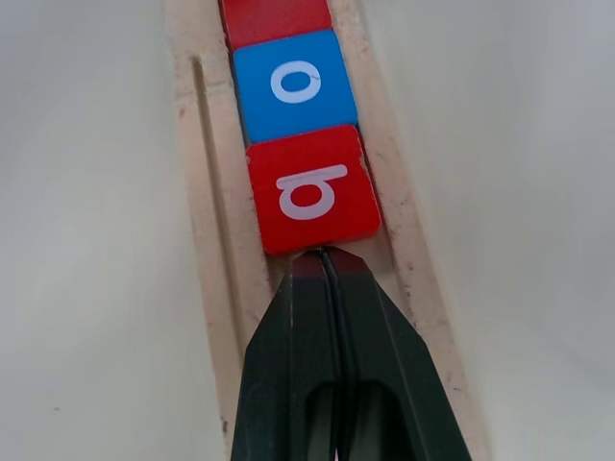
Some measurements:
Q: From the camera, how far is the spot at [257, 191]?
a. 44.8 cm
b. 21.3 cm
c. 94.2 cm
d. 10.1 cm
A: d
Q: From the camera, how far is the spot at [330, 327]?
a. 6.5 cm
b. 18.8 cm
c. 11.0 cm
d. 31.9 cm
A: a
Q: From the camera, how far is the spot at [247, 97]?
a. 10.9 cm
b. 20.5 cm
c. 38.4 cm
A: a
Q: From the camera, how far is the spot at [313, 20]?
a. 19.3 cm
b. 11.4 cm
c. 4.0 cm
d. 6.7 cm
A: b
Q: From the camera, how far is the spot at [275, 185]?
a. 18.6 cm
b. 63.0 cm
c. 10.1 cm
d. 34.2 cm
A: c
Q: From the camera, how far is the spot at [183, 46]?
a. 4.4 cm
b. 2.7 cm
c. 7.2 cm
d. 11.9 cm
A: d
